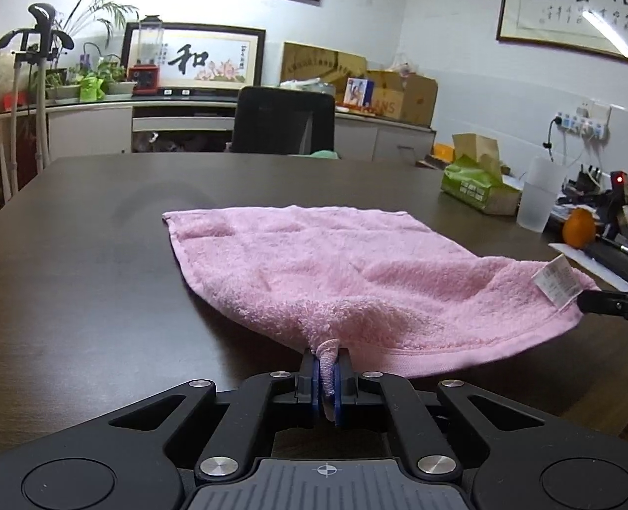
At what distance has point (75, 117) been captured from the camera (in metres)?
1.306

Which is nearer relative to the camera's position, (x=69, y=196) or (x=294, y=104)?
(x=69, y=196)

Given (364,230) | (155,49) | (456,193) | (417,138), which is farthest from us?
(417,138)

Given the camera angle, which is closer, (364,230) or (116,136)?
(364,230)

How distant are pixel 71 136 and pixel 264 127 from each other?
901 mm

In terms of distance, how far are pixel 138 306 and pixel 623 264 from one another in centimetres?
70.3

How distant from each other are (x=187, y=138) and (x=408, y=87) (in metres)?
1.272

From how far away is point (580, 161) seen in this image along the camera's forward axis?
121.7 cm

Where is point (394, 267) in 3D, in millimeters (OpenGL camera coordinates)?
(68, -11, -309)

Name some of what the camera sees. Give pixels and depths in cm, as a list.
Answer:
- chair (283, 120): 153.0 cm
- table (73, 292): 23.6 cm
- tissue box (478, 181): 64.1 cm
- orange (578, 229): 53.5 cm
- towel (320, 272): 30.1 cm
- plastic cup (537, 200): 57.6 cm

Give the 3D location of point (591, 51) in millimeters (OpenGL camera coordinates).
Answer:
(1178, 901, -1051)

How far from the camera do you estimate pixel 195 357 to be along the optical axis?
20.4cm

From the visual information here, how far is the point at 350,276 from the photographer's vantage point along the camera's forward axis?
298 mm

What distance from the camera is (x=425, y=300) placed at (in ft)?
0.924

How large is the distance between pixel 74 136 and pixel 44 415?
165.0 cm

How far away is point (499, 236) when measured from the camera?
513 mm

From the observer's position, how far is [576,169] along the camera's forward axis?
1.238 m

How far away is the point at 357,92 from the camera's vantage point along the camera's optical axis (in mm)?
2030
